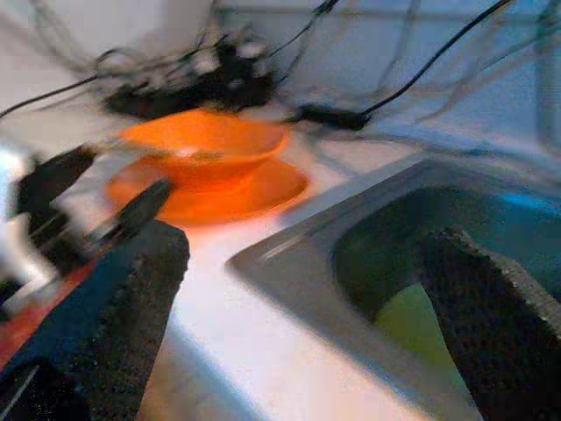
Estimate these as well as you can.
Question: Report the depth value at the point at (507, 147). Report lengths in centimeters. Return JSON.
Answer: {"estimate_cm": 51.2}

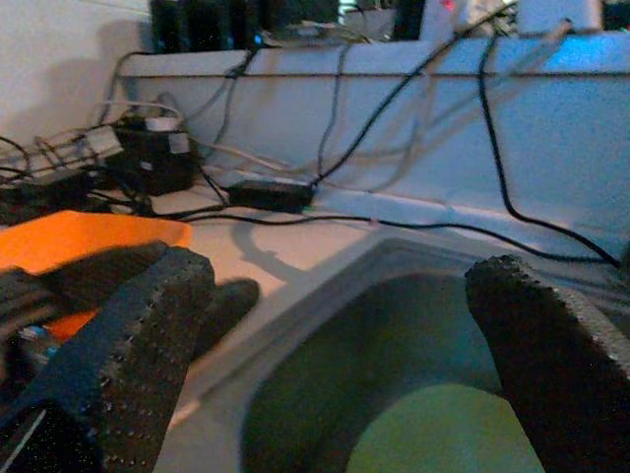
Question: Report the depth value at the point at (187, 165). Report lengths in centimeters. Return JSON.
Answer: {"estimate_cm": 69.8}

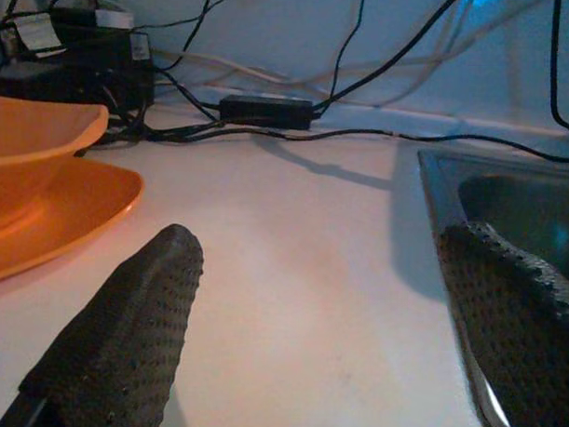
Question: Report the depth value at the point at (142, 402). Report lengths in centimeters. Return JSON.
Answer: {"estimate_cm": 6.6}

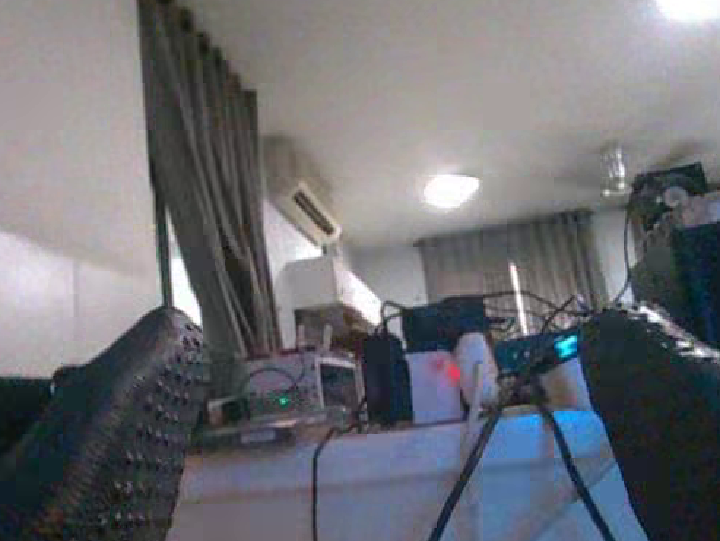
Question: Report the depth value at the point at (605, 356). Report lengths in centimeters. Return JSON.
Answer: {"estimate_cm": 9.2}

